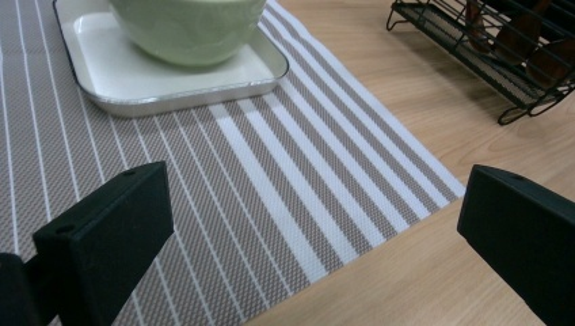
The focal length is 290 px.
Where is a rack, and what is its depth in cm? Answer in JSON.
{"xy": [516, 75], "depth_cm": 33.2}
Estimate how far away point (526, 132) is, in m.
0.303
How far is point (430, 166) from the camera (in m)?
0.231
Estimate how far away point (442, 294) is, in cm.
16.3
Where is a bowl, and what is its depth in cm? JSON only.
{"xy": [186, 30], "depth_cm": 18.9}
